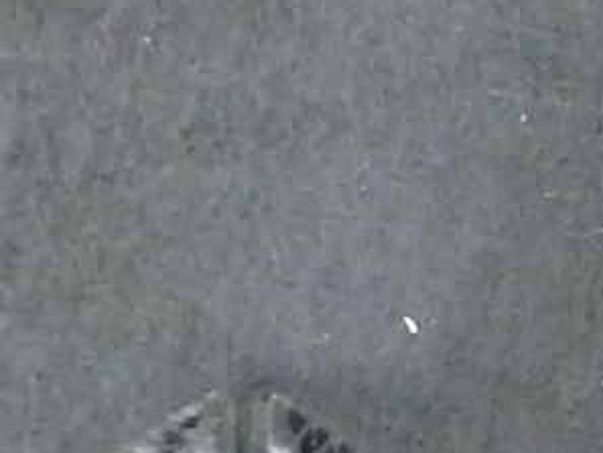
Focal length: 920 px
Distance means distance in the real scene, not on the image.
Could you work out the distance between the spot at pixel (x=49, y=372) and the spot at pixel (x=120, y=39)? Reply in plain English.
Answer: roughly 46 mm
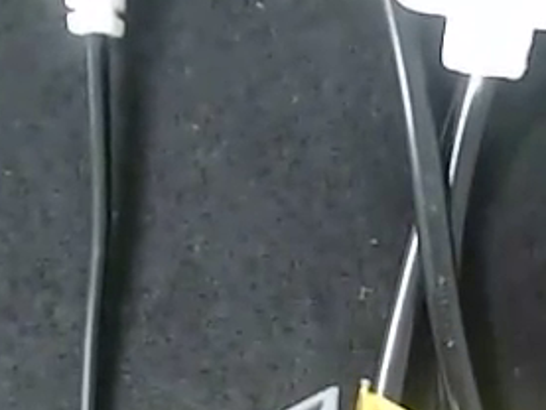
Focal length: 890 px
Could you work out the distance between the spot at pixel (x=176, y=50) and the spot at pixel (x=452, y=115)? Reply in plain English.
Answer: roughly 45 mm
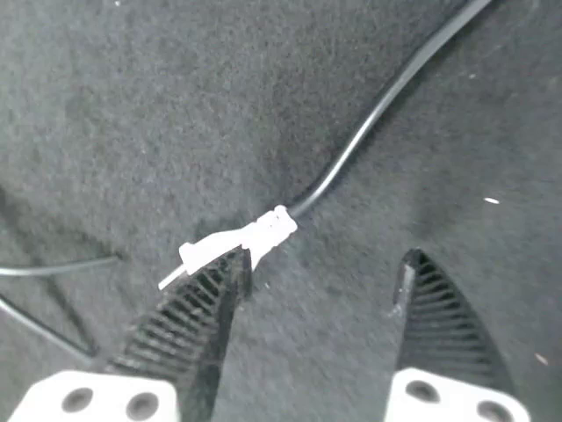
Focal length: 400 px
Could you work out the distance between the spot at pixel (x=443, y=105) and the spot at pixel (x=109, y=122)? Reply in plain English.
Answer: roughly 105 mm
